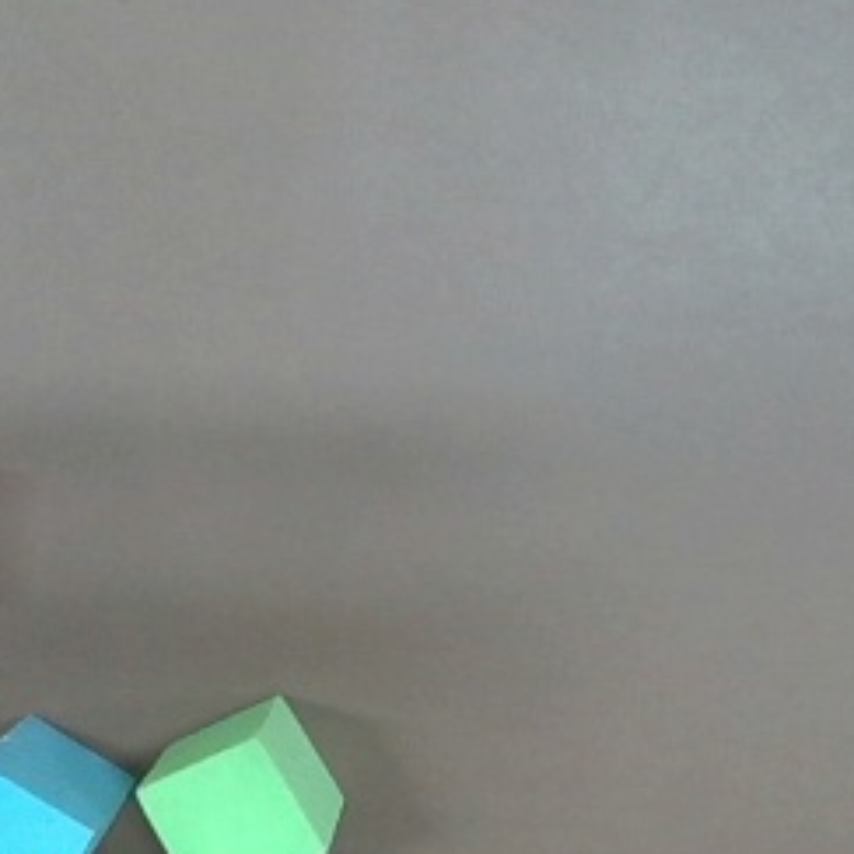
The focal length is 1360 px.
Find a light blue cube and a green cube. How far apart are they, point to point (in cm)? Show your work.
Light blue cube: pixel (26, 824), depth ≈ 56.6 cm
Green cube: pixel (243, 803), depth ≈ 56.2 cm
Offset across the image ≈ 9.2 cm
Depth offset = 56.6 - 56.2 = 0.4 cm
Total distance = sqrt(offset across the image^2 + depth offset^2) = sqrt(9.2^2 + 0.4^2) = 9.2 cm
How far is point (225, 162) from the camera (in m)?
0.585
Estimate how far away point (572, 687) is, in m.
0.613
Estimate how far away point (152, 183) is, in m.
0.587
